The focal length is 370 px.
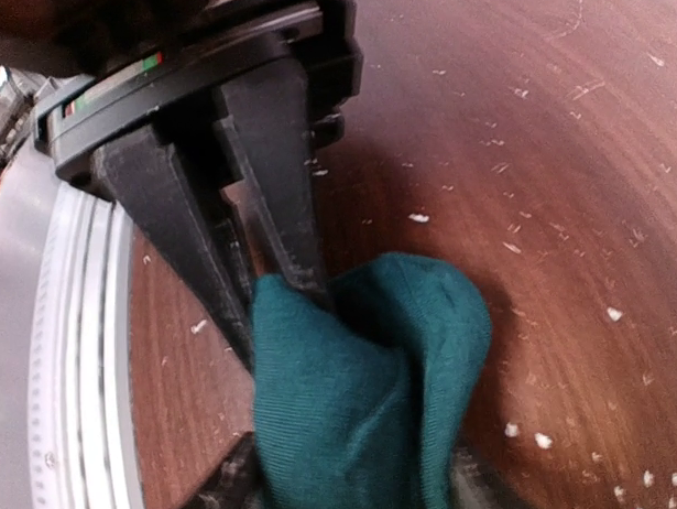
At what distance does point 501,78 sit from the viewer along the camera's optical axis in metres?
0.136

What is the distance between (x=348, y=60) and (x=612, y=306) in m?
0.111

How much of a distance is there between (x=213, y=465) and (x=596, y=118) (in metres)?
0.197

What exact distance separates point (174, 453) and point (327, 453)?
0.332 ft

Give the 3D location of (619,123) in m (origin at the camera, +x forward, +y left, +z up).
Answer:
(0.106, -0.104, 0.048)

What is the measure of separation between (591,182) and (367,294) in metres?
0.085

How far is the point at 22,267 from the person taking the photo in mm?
294

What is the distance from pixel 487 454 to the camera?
0.294ft

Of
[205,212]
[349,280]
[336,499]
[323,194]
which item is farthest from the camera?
[323,194]

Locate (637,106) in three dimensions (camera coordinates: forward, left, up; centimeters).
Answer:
(10.4, -11.6, 5.7)

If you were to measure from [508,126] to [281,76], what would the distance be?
0.090 metres

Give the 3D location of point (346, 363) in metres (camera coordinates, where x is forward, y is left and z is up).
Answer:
(0.079, -0.002, -0.023)

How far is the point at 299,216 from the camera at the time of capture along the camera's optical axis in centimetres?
8.9

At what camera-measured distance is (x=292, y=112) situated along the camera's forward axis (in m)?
0.084

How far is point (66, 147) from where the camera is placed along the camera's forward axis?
0.079 meters

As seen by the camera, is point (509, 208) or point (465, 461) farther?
point (509, 208)

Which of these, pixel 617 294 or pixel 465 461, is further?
pixel 617 294

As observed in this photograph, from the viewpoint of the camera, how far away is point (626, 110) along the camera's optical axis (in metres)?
0.106

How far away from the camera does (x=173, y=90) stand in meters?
0.080

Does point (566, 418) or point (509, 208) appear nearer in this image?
point (566, 418)

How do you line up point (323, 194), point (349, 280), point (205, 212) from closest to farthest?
1. point (205, 212)
2. point (349, 280)
3. point (323, 194)

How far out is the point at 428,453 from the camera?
3.05 inches

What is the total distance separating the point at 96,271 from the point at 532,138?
25.3cm
